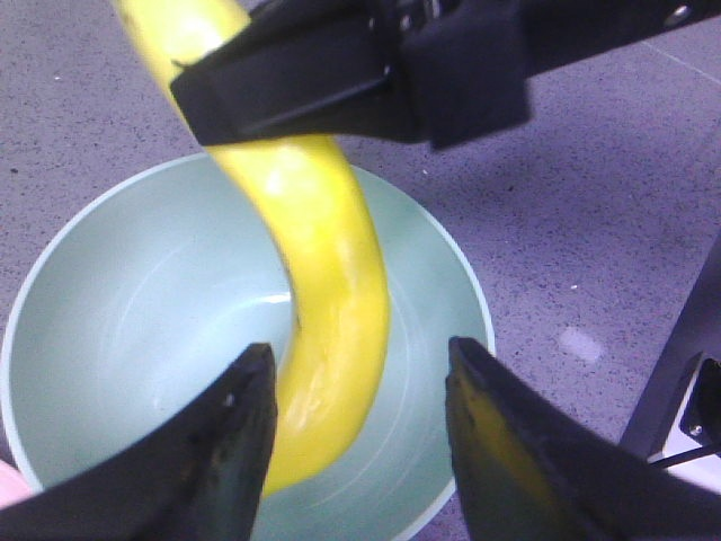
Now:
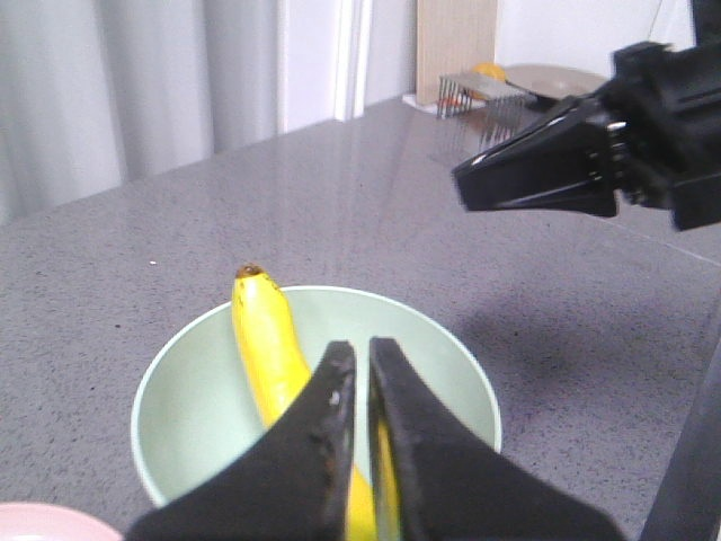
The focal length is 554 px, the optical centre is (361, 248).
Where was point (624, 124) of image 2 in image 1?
moved
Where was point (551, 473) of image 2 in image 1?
[534, 363]
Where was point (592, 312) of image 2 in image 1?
[600, 160]
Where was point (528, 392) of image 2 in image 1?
[518, 264]
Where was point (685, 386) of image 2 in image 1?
[691, 255]
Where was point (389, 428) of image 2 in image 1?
on the gripper
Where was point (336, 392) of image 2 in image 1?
on the gripper
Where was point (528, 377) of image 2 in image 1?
[520, 244]
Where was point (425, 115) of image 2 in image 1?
out of view
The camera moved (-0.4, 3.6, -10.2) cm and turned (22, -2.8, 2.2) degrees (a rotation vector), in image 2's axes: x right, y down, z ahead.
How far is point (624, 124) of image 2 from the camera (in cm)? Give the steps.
Match in image 1: it moved, so can't triangulate
Depth ≈ 26.3 cm
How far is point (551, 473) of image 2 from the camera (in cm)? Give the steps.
Match in image 1: (534, 363)
Lens distortion: small
Without the rotation = (534, 363) rotated by (-22, 2.8, -2.2) degrees = (608, 613)
Parallax in y = 613 - 473 = 140 px
Pixels from centre = 613 - 248 = 365 px
Depth = (focal length · move down - pixels from centre · move ahead) / parallax = (554 · 3.6 - 365 · (-10.2)) / 140 = (1994.4 - (-3723)) / 140 = 5717.4 / 140 = 40.8 cm
